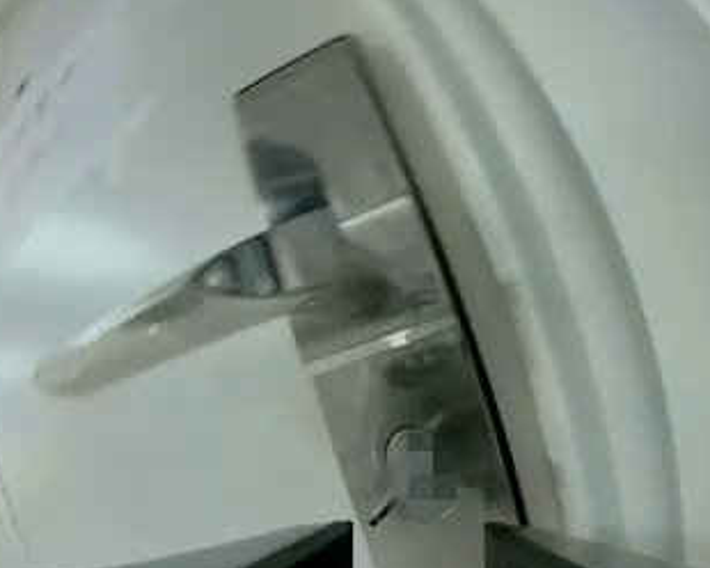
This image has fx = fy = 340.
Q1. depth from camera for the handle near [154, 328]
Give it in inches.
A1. It's roughly 3.7 in from the lens.

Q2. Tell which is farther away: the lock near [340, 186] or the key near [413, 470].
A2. The more distant is the lock.

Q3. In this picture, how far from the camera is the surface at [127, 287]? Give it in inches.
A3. About 7.8 in from the camera.

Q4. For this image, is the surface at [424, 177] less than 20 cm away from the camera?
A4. Yes.

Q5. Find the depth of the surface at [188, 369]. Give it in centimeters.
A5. That's 17.2 cm.

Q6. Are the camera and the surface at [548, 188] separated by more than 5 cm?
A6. Yes.

